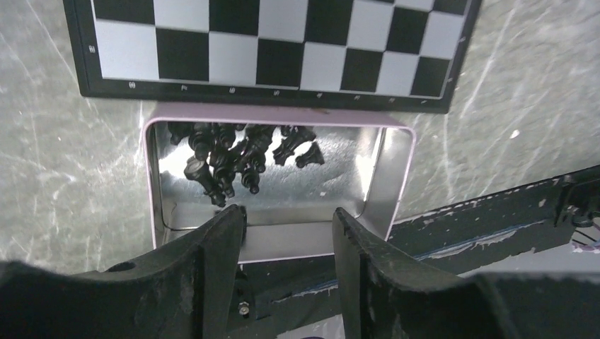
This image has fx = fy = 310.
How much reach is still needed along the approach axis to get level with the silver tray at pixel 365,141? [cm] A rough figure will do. 12 cm ahead.
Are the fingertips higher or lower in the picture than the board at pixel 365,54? The fingertips are lower in the picture.
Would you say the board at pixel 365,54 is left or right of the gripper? For the board at pixel 365,54, it's right.
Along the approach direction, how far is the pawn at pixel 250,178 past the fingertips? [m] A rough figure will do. Estimated 0.08 m.
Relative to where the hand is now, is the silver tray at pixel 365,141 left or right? Going by the photo, right.
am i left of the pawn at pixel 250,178 No
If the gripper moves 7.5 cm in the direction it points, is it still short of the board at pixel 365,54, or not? Yes
